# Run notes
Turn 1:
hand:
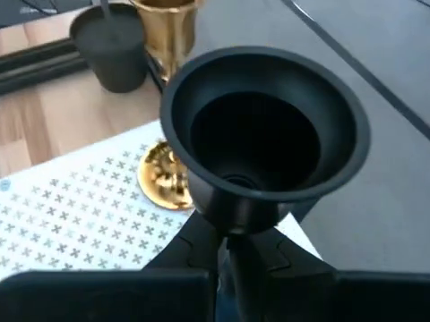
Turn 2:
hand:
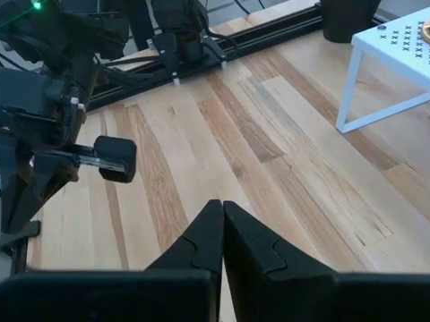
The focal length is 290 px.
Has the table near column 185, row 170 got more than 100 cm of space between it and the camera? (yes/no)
no
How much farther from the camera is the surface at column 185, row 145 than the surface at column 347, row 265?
Roughly 16.0 cm.
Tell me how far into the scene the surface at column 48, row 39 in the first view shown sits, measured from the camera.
Approximately 53.3 cm.
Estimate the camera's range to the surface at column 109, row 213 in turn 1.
It's roughly 22.3 cm from the lens.
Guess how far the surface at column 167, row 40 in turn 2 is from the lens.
Estimated at 65.5 cm.
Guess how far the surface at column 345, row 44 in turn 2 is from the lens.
61.6 cm.
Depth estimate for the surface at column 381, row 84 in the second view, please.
52.0 cm.
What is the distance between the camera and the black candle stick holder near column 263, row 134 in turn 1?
8.9 cm or so.
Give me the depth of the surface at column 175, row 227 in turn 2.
It's roughly 39.0 cm from the lens.
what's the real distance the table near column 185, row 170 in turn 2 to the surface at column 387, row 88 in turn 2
roughly 36.6 cm
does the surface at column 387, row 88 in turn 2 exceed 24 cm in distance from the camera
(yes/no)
yes
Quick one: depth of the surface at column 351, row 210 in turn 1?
Its depth is about 124.1 cm.
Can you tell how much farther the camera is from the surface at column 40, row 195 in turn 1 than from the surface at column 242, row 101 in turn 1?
14.2 cm, approximately.
